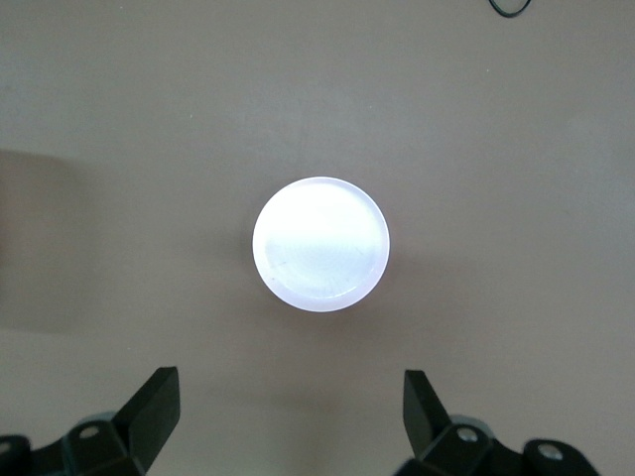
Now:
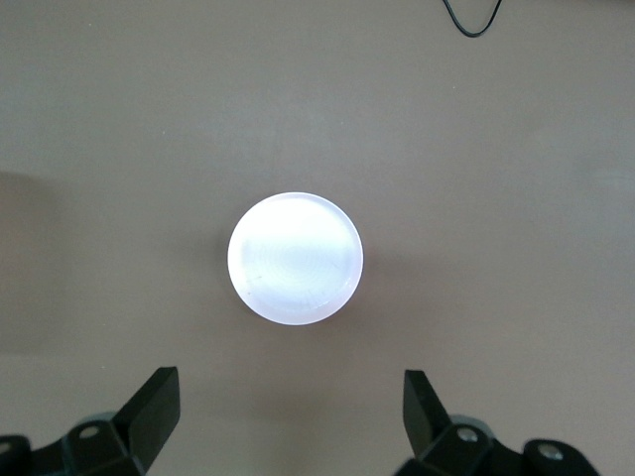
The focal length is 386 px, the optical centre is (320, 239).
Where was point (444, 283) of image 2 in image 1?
[473, 273]
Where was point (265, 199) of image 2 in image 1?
[291, 184]
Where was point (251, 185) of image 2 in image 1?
[277, 170]
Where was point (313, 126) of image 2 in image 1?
[340, 110]
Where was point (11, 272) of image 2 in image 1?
[42, 252]
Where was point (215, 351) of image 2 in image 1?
[238, 336]
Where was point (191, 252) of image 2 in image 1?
[217, 236]
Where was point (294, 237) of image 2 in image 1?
[319, 223]
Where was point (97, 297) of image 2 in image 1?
[124, 280]
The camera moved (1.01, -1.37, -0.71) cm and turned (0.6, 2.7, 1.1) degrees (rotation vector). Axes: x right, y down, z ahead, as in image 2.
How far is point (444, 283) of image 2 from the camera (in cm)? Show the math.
Same point in image 1: (473, 273)
Lens distortion: small
Without the rotation = (473, 273) rotated by (-0.6, -2.7, -1.1) degrees = (453, 274)
Disparity in x = 453 − 444 = 9 px, too small to triangulate
Estimated depth ≈ 55.6 cm
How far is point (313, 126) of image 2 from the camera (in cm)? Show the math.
Same point in image 1: (340, 110)
Lens distortion: small
Without the rotation = (340, 110) rotated by (-0.6, -2.7, -1.1) degrees = (319, 114)
Disparity in y = 114 − 126 = -12 px
Pixels from centre = 114 − 239 = -125 px
Depth = (focal length × move down − pixels from centre × move ahead) ÷ disparity = (386 × (-1.37) − (-125) × (-0.71)) ÷ (-12) = (-528.82 − 88.75) ÷ (-12) = -617.57 ÷ (-12) = 51.5 cm
